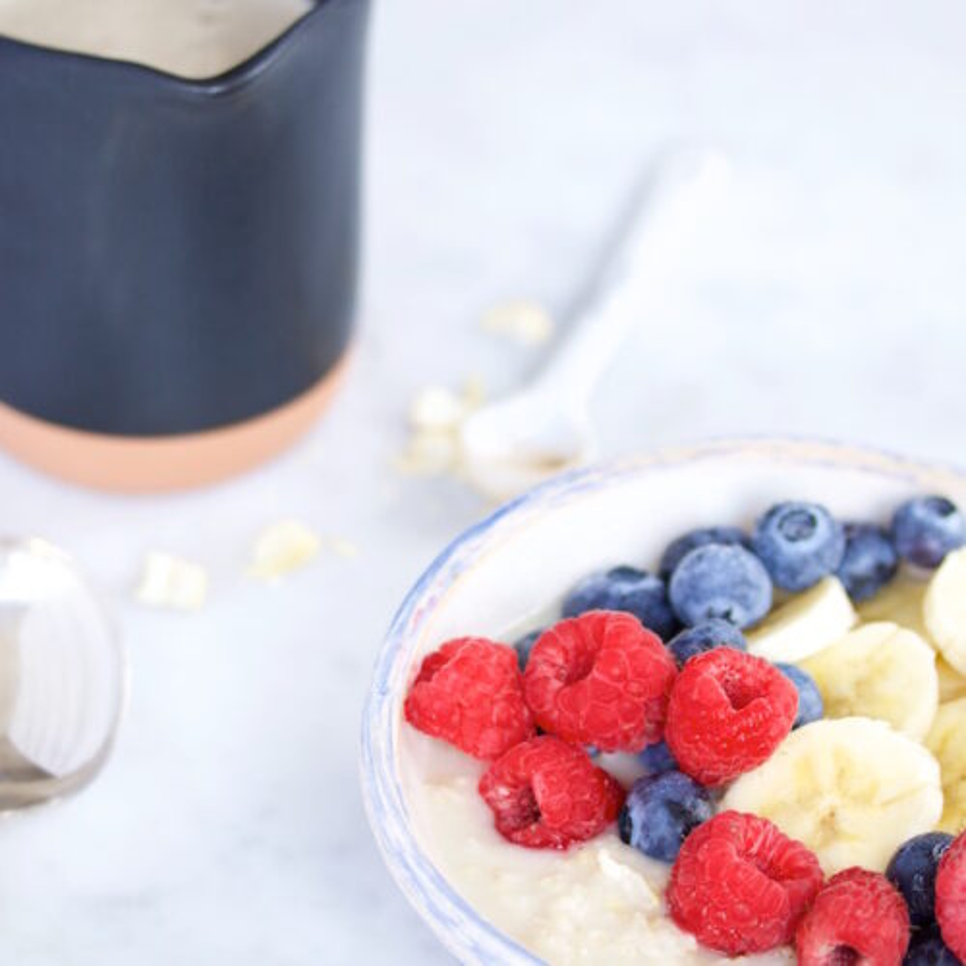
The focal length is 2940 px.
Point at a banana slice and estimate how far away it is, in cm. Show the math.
Position in the image: (845, 791)
Endpoints: (731, 787), (941, 795)
Apparent size = sqrt((941 - 731)^2 + (795 - 787)^2) = 210 px
Physical size ≈ 3.1 cm
Depth = focal length * physical size / apparent size = 2940 * 3.1 / 210 = 43.4 cm
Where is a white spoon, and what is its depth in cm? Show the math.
Position in the image: (592, 337)
Endpoints: (491, 495), (711, 151)
Apparent size = sqrt((711 - 491)^2 + (495 - 151)^2) = 408 px
Physical size ≈ 7.4 cm
Depth = focal length * physical size / apparent size = 2940 * 7.4 / 408 = 53.3 cm
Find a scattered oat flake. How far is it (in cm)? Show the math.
Position in the image: (520, 321)
Endpoints: (483, 315), (553, 327)
Apparent size = sqrt((553 - 483)^2 + (327 - 315)^2) = 71 px
Physical size ≈ 1.3 cm
Depth = focal length * physical size / apparent size = 2940 * 1.3 / 71 = 53.8 cm
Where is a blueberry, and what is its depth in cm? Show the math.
Position in the image: (625, 597)
Endpoints: (574, 588), (673, 611)
Apparent size = sqrt((673 - 574)^2 + (611 - 588)^2) = 102 px
Physical size ≈ 1.6 cm
Depth = focal length * physical size / apparent size = 2940 * 1.6 / 102 = 46.1 cm
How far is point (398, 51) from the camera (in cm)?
62.5
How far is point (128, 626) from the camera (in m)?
0.492
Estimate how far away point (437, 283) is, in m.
0.567
